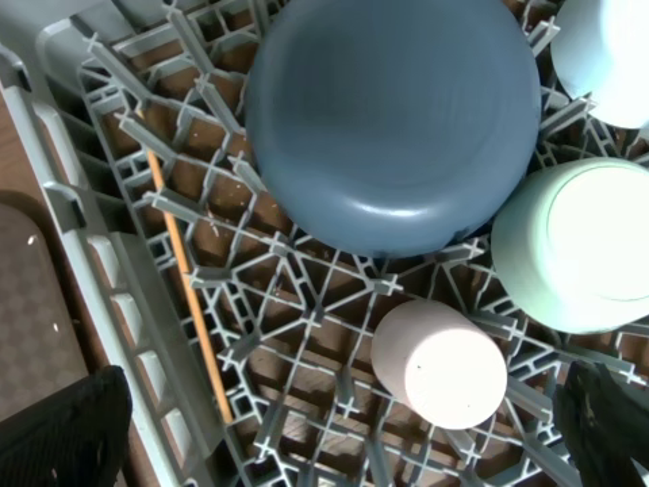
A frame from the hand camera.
Pixel (179,53) and pixel (425,353): which one is nearer to the camera? pixel (425,353)
Pixel (283,296) and pixel (625,257): which one is nearer to the camera? pixel (625,257)
What distance separates pixel (148,365) from the camera? Use centimetres. roughly 27.4 centimeters
Find the distance between pixel (153,130) and the camera. Use centimetres. roughly 30.0 centimeters
How much distance lies between pixel (179,53) and pixel (148,365), point to point? Use centimetres. roughly 24.5 centimeters
distance from camera to pixel (135,287)? Use centimetres. roughly 29.7 centimeters
Not the pixel distance, the real one: how far is pixel (283,296) from pixel (625,257)? Use centimetres. roughly 22.7 centimeters
